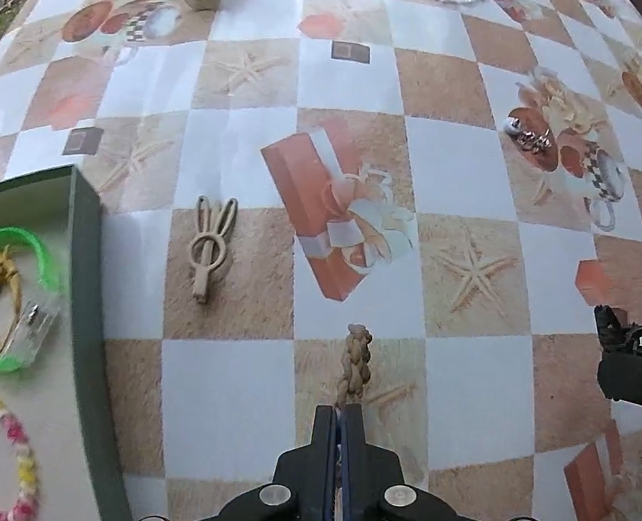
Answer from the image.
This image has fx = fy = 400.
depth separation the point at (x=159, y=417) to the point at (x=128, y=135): 0.04 meters
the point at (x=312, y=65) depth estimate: 0.23 meters
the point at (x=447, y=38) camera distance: 0.26 meters
